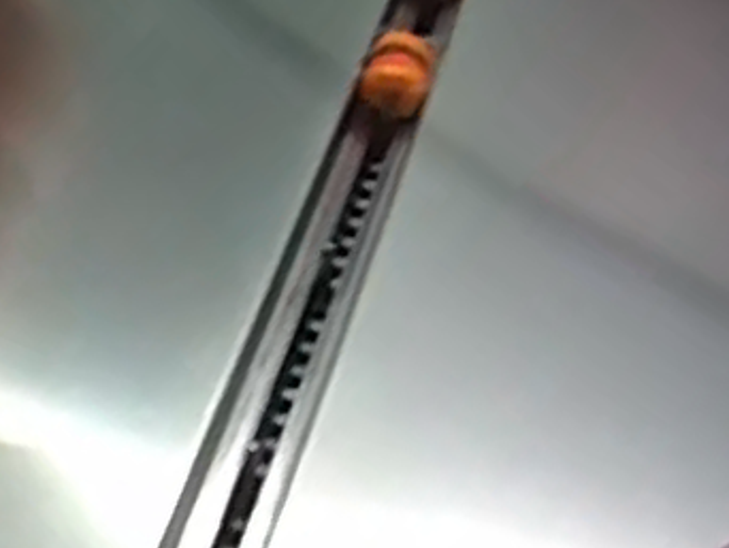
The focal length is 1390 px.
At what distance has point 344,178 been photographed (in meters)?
0.62

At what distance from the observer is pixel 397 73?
632mm

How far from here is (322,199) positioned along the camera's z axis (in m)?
0.60

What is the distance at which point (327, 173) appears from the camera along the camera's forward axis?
60.5 cm

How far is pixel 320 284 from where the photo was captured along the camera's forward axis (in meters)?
0.58

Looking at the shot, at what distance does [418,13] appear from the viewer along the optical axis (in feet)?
2.35

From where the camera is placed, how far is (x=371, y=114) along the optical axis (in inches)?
25.28
